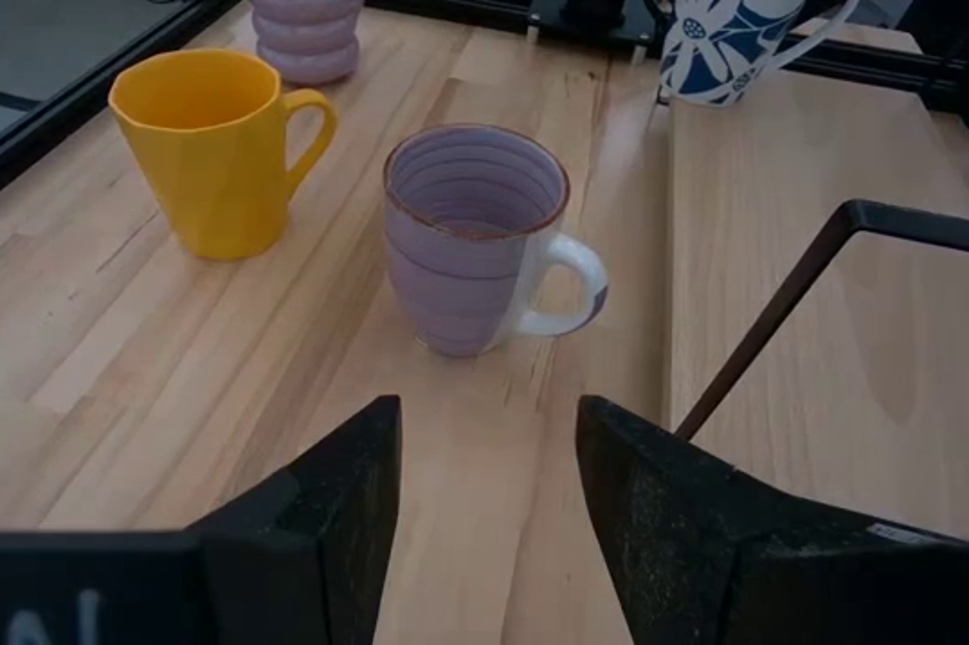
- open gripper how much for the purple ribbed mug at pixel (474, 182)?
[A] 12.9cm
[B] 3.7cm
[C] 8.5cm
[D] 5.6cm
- C
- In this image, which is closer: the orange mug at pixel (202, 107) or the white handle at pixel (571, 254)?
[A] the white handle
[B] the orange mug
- A
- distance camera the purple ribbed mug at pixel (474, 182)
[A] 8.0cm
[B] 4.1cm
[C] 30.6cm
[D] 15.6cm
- C
